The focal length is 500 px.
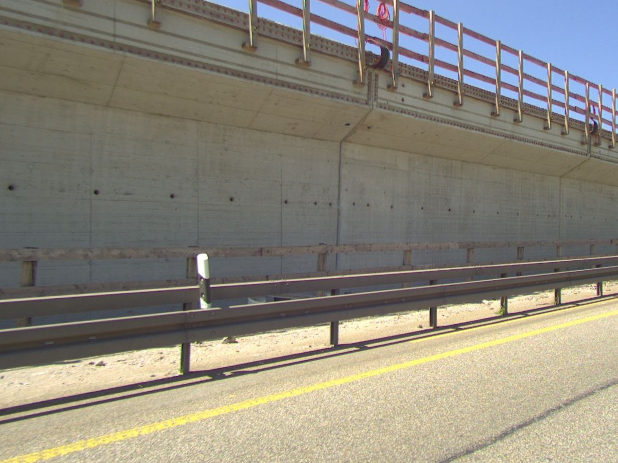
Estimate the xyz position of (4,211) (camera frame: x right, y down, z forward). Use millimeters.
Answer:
(-4344, -280, 7653)

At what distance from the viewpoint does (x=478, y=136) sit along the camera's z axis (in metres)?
12.7

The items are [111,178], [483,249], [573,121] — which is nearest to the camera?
[111,178]

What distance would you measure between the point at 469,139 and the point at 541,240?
3381 mm

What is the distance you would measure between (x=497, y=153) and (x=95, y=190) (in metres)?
10.6

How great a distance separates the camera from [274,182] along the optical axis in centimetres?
1019

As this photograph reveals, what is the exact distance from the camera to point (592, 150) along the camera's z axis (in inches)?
636

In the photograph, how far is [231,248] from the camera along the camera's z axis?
800 cm

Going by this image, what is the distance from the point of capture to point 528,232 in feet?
51.1

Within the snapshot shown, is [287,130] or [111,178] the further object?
[287,130]

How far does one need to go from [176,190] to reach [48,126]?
2.12m

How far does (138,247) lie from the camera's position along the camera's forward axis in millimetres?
7225

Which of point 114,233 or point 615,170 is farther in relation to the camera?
point 615,170

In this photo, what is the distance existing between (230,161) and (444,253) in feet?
21.1

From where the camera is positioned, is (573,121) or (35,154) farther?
(573,121)

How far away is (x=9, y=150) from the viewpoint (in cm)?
768

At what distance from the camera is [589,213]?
1798cm

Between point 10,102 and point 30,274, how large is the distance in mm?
2436

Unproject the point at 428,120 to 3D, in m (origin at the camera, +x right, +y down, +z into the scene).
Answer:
(2.81, -2.48, 11.36)

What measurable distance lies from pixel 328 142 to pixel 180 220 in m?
3.69

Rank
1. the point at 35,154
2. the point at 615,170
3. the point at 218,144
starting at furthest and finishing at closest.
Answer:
1. the point at 615,170
2. the point at 218,144
3. the point at 35,154

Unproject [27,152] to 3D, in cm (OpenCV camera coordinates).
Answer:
(-412, -113, 781)

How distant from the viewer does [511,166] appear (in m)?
15.0
